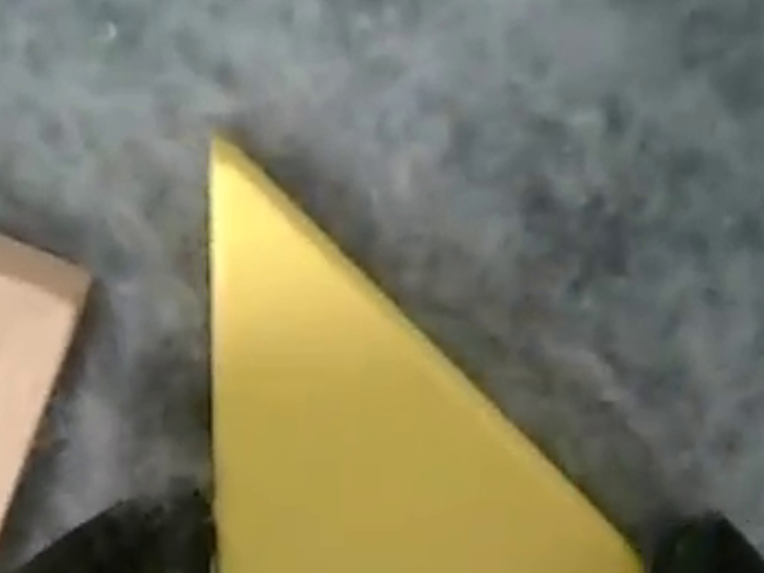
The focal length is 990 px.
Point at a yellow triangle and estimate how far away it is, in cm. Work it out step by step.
Pixel: (413, 560)
Edge pixels: (216, 508), (587, 504)
Span in the image = sqrt((587 - 216)^2 + (508 - 504)^2) = 371 px
Real span ≈ 4.0 cm
Depth = focal length * real span / span in the image = 990 * 4.0 / 371 = 10.7 cm
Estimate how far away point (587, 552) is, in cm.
10.8
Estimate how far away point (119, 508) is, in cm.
11.0
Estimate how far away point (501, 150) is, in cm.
9.8
